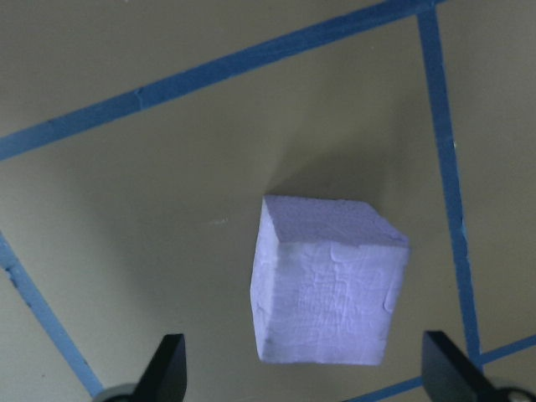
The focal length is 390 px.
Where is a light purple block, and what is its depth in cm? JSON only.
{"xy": [327, 285], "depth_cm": 16.1}
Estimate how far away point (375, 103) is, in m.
0.197
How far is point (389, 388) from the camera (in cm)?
26.9
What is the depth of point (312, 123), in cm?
19.7
